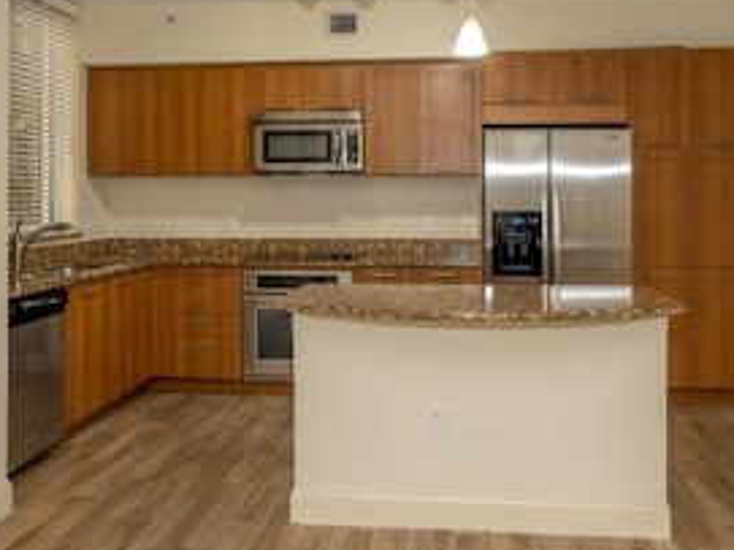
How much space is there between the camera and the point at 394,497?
3151 millimetres

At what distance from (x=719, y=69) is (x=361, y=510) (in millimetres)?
3489

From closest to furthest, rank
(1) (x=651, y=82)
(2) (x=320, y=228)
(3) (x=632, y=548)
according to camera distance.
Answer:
(3) (x=632, y=548) < (1) (x=651, y=82) < (2) (x=320, y=228)

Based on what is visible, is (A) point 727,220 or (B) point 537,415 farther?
(A) point 727,220

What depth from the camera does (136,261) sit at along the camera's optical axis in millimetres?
5243

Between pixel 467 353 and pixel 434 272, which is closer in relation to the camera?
pixel 467 353

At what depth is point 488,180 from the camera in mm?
4715

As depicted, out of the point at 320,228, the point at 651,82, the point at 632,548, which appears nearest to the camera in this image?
the point at 632,548

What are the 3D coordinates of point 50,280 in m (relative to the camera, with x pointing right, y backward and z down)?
(-1.67, -4.00, 0.01)

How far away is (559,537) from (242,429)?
2082mm

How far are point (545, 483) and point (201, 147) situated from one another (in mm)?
3338

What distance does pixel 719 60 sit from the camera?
4497 mm

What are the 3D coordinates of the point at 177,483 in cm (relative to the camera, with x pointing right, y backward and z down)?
(-88, -364, 96)

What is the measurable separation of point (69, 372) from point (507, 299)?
2.50 meters

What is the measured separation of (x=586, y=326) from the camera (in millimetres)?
2935

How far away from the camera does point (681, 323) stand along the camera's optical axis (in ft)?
15.3

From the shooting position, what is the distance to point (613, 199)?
15.1 ft

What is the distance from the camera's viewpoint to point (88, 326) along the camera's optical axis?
4303 millimetres

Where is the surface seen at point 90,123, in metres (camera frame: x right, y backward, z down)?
(-1.99, -5.30, -1.12)

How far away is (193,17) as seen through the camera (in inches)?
203

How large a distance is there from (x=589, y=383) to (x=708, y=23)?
3.13 m

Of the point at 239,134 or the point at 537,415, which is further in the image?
the point at 239,134

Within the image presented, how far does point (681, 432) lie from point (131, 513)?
298 cm
